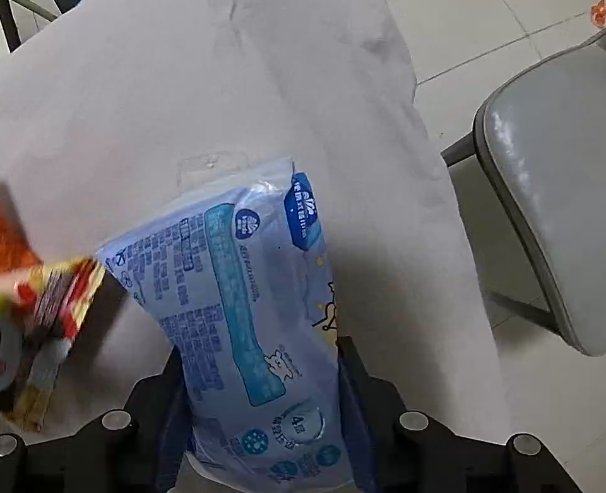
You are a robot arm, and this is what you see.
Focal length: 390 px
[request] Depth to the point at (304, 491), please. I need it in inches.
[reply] 3.9
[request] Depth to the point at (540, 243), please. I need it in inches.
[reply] 15.9
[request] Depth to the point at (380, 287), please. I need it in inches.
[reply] 5.4
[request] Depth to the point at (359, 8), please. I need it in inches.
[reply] 6.0
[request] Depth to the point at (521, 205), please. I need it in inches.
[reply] 16.1
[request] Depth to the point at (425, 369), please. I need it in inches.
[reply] 5.5
